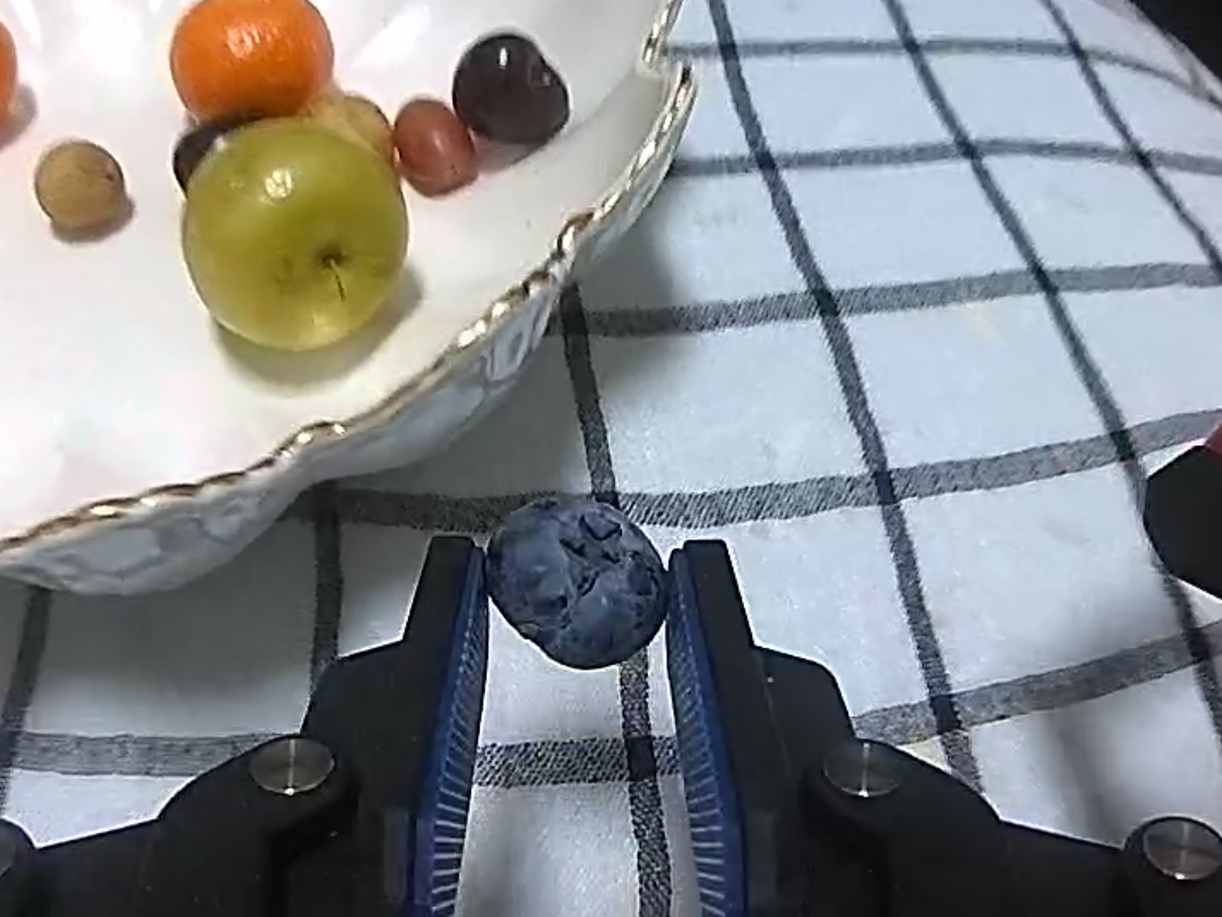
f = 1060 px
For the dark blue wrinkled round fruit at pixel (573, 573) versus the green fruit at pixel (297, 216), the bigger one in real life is the green fruit.
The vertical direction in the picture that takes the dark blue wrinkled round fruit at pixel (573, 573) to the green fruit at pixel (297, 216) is up.
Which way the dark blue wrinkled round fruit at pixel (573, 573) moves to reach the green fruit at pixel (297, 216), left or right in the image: left.
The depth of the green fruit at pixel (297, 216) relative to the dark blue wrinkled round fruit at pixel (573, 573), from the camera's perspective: farther.
